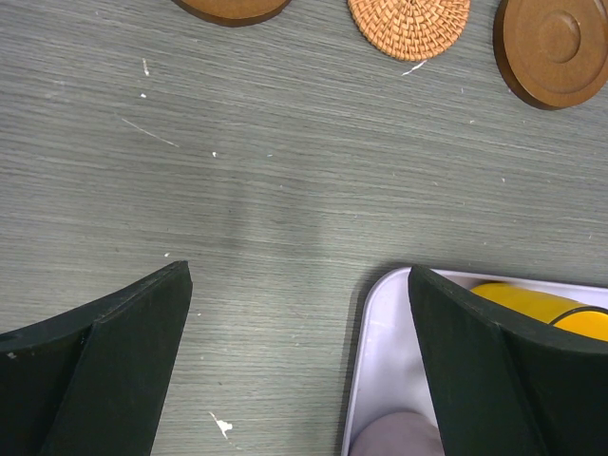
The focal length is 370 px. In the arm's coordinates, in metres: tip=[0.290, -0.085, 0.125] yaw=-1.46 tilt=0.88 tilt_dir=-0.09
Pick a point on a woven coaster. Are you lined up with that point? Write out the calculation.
Woven coaster: pixel (408, 28)
Where the gripper would land if it went straight down: (261, 250)
Gap right in the picture ≈ 0.101 m
Gap up in the picture ≈ 0.158 m
Picture right, in the arm's axes = (cos(yaw), sin(yaw)) = (cos(-1.46), sin(-1.46)) = (0.111, -0.994)
Picture up, in the arm's axes = (-sin(yaw), cos(yaw)) = (0.994, 0.111)
Move = gap right × picture right + gap up × picture up = 0.101 × (0.111, -0.994) + 0.158 × (0.994, 0.111) = (0.168, -0.083) m
Target = tip + move = (0.290, -0.085) + (0.168, -0.083) = (0.458, -0.168) m
Length of the move = √(0.168² + (-0.083)²) = 0.187 m
Lined up (within 0.02 m)? 0.187 ≥ 0.02, so no
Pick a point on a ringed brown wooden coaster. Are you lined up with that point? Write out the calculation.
Ringed brown wooden coaster: pixel (549, 43)
Where the gripper would land if it went straight down: (261, 250)
Gap right in the picture ≈ 0.221 m
Gap up in the picture ≈ 0.162 m
Picture right, in the arm's axes = (cos(yaw), sin(yaw)) = (cos(-1.46), sin(-1.46)) = (0.111, -0.994)
Picture up, in the arm's axes = (-sin(yaw), cos(yaw)) = (0.994, 0.111)
Move = gap right × picture right + gap up × picture up = 0.221 × (0.111, -0.994) + 0.162 × (0.994, 0.111) = (0.186, -0.202) m
Target = tip + move = (0.290, -0.085) + (0.186, -0.202) = (0.476, -0.287) m
Length of the move = √(0.186² + (-0.202)²) = 0.275 m
Lined up (within 0.02 m)? 0.275 ≥ 0.02, so no
